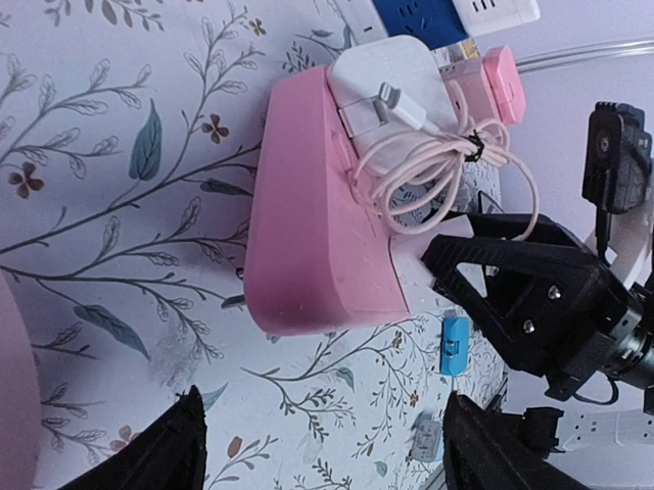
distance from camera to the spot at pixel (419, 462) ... 30.1 cm
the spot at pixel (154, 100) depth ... 12.6 cm
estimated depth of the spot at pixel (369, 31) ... 24.1 cm
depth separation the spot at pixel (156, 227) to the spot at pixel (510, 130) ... 59.9 cm
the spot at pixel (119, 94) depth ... 11.3 cm
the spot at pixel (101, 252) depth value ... 10.8 cm
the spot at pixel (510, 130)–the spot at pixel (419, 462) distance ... 73.9 cm
